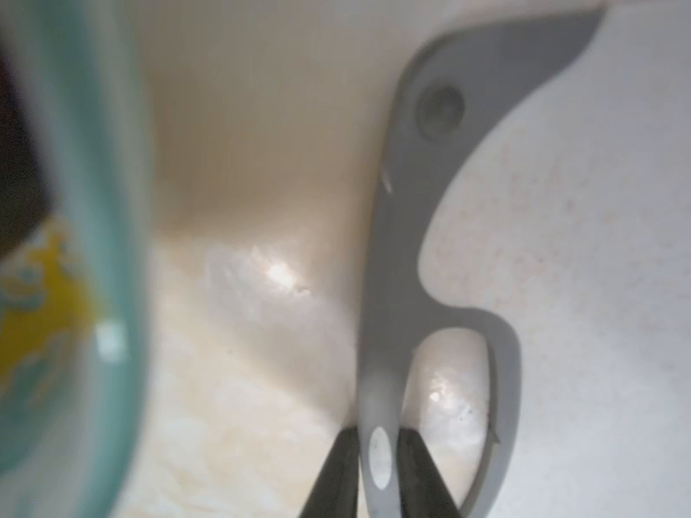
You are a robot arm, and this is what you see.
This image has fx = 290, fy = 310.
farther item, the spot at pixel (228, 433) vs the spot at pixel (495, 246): the spot at pixel (228, 433)
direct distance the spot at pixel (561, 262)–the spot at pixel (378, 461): 0.078 m
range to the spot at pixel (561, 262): 0.061 m
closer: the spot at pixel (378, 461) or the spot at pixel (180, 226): the spot at pixel (180, 226)
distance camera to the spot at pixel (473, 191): 0.060 m
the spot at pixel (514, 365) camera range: 0.073 m
